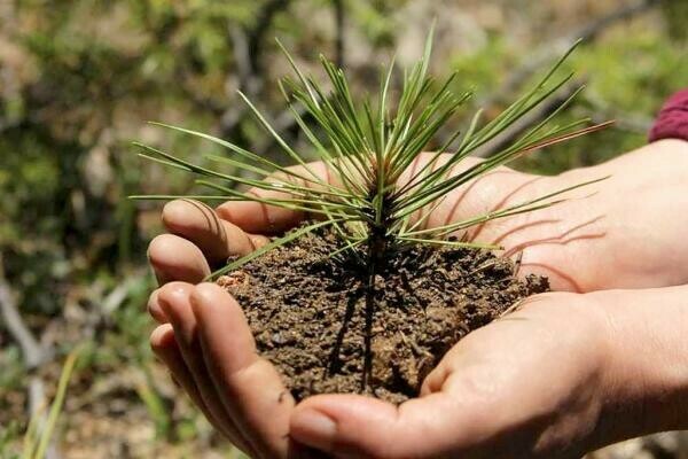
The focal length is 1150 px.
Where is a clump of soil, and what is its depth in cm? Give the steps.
Pixel: (401, 318)
Endpoints: (248, 320), (546, 288)
Size in pixels = √((546 − 248)² + (320 − 288)²) = 300 px
True size ≈ 9.5 cm
Distance from the camera = focal length × true size / size in pixels = 1150 × 9.5 / 300 = 36.4 cm
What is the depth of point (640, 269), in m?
0.430
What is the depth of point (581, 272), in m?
0.427
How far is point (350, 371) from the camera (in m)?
0.351
